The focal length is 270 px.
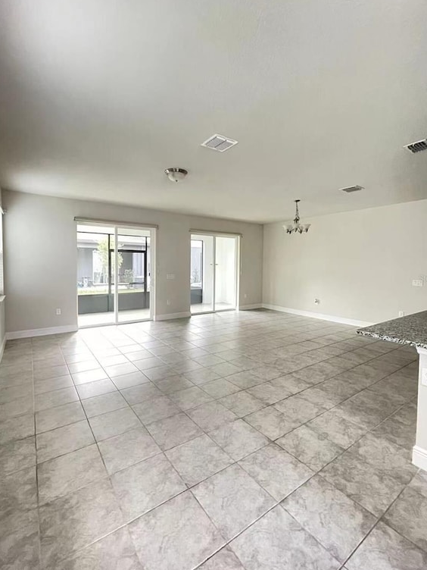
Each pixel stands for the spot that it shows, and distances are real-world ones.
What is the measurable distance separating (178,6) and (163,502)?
2755 mm

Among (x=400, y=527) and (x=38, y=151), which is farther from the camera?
(x=38, y=151)

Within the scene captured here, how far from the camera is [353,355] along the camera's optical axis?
4.40m

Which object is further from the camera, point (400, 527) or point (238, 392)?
point (238, 392)

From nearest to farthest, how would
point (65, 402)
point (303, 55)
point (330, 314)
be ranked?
1. point (303, 55)
2. point (65, 402)
3. point (330, 314)

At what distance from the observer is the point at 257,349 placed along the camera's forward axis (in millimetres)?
4694

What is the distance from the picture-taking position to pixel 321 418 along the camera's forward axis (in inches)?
102

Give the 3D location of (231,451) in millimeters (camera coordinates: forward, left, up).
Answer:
(2142, -140, -1299)

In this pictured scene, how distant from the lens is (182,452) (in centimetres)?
212

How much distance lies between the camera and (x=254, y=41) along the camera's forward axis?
1.51 metres

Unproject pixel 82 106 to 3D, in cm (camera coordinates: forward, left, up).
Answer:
(220, 109, 148)

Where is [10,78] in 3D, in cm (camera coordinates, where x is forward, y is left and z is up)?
(186, 143, 145)

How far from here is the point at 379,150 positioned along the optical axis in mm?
2958

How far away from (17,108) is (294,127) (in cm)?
243

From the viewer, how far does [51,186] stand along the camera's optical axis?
4676mm

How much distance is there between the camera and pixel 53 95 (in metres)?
2.04

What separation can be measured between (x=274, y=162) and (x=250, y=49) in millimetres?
1860

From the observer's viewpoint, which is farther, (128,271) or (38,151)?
(128,271)

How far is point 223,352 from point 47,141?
12.1ft

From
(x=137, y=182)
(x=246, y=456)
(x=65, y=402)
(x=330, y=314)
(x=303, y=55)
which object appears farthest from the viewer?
(x=330, y=314)

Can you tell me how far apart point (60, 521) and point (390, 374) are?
3899mm

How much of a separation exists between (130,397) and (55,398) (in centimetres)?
81

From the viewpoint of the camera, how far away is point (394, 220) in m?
5.65
